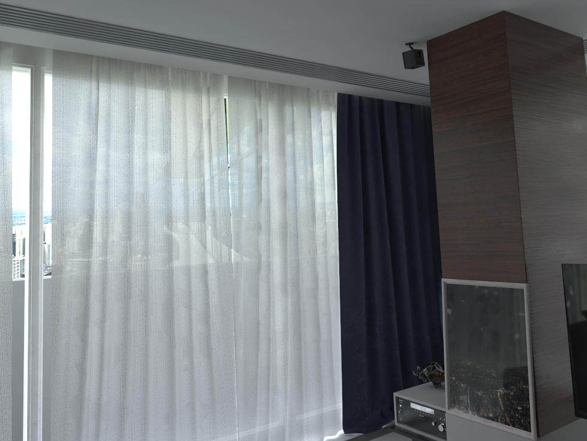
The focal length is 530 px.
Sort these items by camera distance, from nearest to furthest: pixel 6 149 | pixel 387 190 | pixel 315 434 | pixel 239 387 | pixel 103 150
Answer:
pixel 6 149
pixel 103 150
pixel 239 387
pixel 315 434
pixel 387 190

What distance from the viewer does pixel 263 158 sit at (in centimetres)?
374

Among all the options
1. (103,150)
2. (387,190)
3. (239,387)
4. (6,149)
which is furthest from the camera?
(387,190)

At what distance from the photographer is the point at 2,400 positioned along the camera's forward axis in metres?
2.81

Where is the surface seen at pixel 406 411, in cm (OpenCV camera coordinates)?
(66, 111, 323)

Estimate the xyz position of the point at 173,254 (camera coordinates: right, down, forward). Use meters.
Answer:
(-0.74, 0.21, 3.29)

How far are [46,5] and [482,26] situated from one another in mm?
2128

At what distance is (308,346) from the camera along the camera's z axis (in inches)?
154

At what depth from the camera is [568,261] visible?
279 cm

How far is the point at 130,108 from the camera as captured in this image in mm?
3144

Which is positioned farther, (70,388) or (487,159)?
(70,388)

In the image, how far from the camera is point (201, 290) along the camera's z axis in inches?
134

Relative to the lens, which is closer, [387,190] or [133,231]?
[133,231]

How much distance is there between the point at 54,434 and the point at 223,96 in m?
2.22

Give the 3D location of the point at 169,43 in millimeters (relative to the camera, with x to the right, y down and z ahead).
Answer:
(-678, -969, 2840)

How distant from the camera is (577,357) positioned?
8.31 ft

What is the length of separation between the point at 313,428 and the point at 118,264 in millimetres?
1837

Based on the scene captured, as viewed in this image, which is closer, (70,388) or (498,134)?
(498,134)

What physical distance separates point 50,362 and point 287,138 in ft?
6.88

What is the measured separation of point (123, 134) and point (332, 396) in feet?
7.77

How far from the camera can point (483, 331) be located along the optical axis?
2.74 m

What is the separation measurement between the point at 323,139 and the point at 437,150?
1.28 metres

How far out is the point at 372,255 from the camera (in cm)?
424
